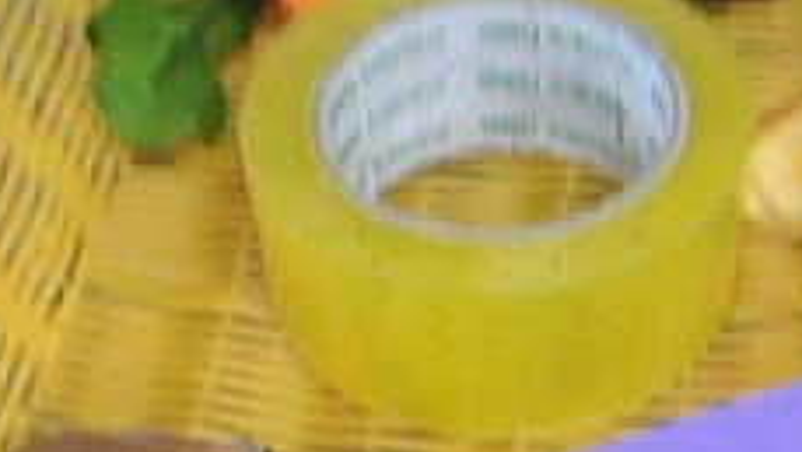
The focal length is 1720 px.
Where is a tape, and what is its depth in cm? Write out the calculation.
Pixel: (467, 331)
Endpoints: (262, 236), (747, 148)
Span in the image = sqrt((747 - 262)^2 + (236 - 148)^2) = 493 px
Physical span: about 10.2 cm
Depth = focal length * physical span / span in the image = 1720 * 10.2 / 493 = 35.6 cm
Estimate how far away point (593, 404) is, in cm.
36.4
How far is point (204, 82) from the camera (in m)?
0.42
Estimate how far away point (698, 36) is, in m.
0.38
